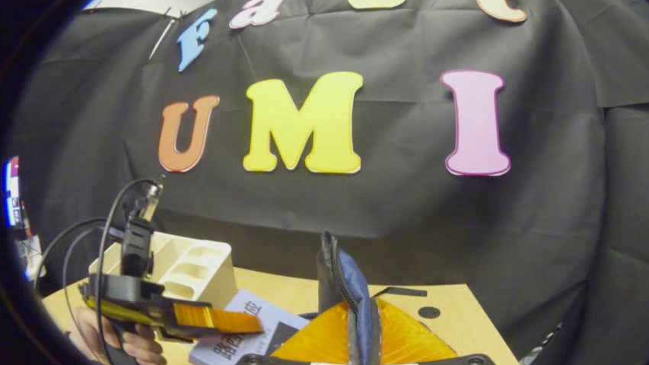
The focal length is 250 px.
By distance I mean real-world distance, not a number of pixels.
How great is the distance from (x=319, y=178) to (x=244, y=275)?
0.440 meters

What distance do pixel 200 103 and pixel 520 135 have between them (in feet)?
3.374

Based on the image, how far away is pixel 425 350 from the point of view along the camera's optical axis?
6.9 cm

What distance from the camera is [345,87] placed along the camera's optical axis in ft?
2.074

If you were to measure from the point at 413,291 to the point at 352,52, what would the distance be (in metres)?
0.801

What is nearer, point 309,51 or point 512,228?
point 512,228

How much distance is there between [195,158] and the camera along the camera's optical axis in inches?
32.14

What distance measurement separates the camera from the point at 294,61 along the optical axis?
0.691 meters

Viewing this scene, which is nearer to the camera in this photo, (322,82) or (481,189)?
(481,189)

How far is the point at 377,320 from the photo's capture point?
0.100 metres

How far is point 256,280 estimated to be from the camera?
708 millimetres

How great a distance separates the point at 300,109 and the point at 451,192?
0.473 meters

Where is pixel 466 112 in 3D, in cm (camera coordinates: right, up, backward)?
(32.9, 20.0, -50.9)

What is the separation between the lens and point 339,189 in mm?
645

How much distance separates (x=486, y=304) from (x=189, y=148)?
3.794 ft

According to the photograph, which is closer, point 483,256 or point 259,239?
point 483,256

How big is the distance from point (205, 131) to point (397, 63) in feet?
2.187

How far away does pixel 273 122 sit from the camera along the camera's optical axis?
28.01 inches

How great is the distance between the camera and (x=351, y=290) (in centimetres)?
13.1

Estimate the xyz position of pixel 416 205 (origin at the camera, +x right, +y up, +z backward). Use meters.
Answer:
(0.222, -0.060, -0.575)

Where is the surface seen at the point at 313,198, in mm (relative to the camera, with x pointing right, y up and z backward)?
(-31, -48, -671)
